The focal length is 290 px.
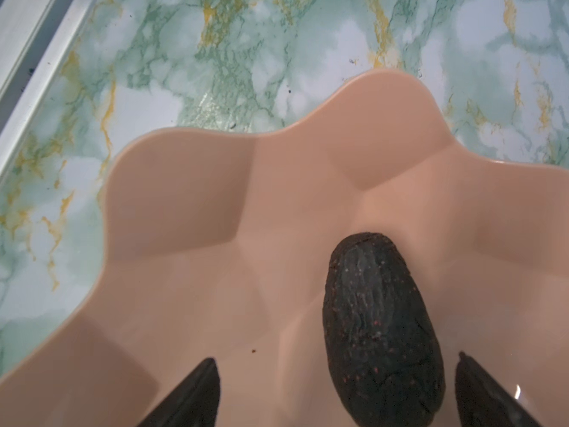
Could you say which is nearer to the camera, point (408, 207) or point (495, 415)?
point (495, 415)

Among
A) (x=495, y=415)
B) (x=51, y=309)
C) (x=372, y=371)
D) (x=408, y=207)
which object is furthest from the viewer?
(x=51, y=309)

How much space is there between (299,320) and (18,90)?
0.631ft

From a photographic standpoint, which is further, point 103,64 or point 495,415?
point 103,64

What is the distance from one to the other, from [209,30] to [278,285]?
0.149m

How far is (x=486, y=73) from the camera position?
176 millimetres

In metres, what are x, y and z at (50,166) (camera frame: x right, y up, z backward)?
(-0.122, 0.024, -0.179)

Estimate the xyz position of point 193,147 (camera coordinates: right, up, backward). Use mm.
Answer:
(-33, 24, -116)

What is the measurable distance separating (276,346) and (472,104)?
190mm

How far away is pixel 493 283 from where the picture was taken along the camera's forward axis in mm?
134

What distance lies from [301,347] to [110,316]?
0.089m

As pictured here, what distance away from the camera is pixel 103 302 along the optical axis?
12.3 cm

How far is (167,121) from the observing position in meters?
0.179

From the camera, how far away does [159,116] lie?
180mm

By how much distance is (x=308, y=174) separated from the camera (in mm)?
135

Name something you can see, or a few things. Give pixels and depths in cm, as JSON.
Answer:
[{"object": "rough black oval fruit", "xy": [382, 336], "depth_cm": 11.2}, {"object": "pink dish", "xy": [177, 171], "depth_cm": 11.7}]

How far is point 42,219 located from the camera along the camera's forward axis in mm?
177

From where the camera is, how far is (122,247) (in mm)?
118
